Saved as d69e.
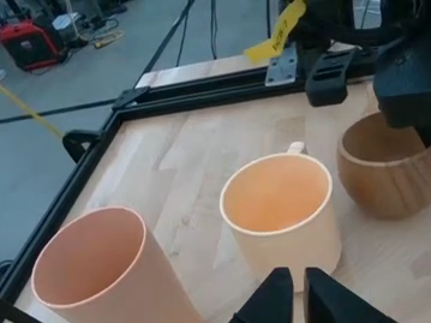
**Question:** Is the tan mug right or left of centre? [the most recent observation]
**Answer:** right

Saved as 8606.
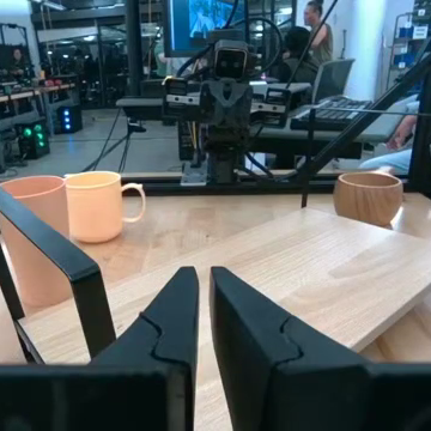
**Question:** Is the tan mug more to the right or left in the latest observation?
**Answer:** left

